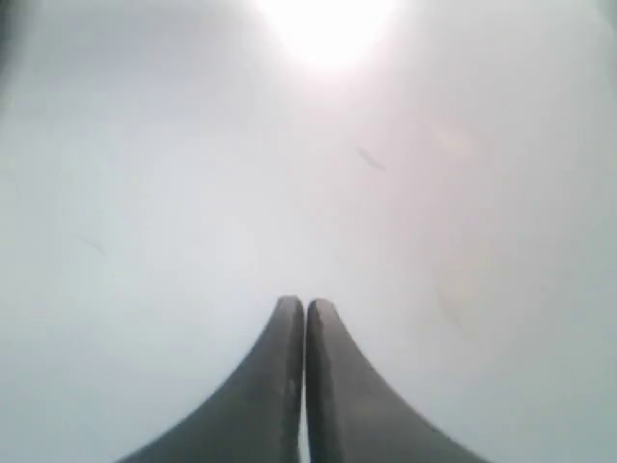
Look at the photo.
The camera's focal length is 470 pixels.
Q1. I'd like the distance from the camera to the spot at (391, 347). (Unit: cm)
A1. Roughly 20.5 centimeters from the viewpoint.

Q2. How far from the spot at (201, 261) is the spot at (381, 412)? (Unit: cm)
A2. Looks like 16.8 centimeters.

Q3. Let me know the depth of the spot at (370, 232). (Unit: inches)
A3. That's 9.4 inches.

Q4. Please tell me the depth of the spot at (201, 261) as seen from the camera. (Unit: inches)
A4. That's 9.0 inches.

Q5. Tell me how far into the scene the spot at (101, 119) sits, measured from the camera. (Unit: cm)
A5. It's roughly 27.2 centimeters from the lens.

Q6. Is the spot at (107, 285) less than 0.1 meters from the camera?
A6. nope

